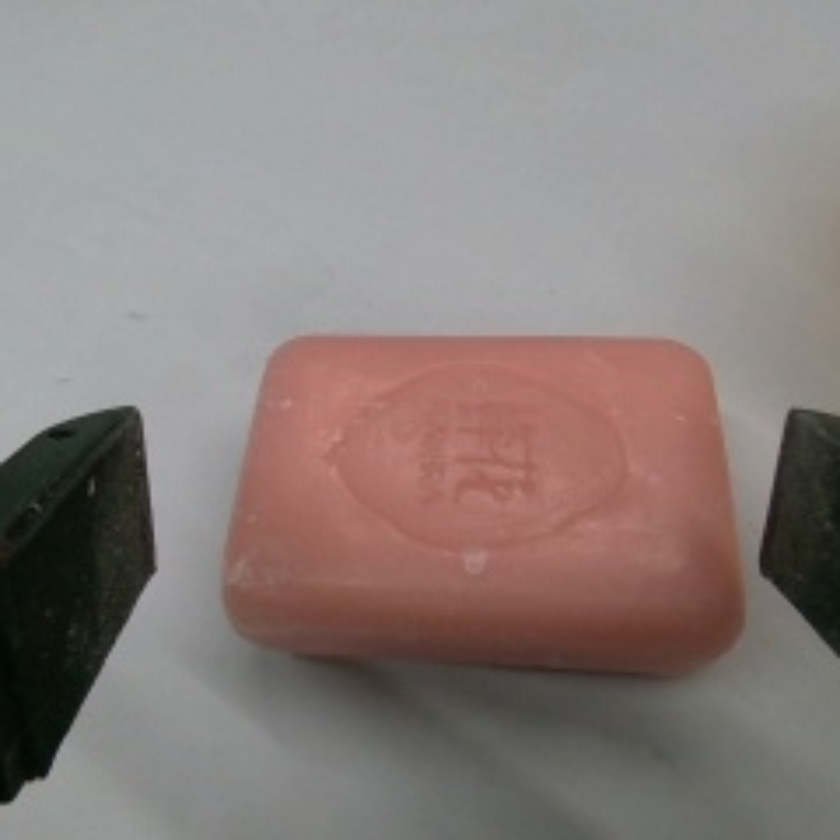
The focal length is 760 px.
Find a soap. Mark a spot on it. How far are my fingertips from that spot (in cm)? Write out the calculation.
Where the fingertips would meet: pixel (454, 463), depth ≈ 11.2 cm
Soap: pixel (477, 502), depth ≈ 11.3 cm
Forward = object depth - fingertip depth = 11.3 - 11.2 = 0.1 cm
Right of the fingertips ≈ 0.4 cm
Down from the fingertips ≈ 0.6 cm
Straight-line distance = √(forward² + right² + down²) = √(0.1² + 0.4² + 0.6²) = 0.7 cm
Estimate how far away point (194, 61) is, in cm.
23.6
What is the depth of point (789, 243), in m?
0.172
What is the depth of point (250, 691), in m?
0.129
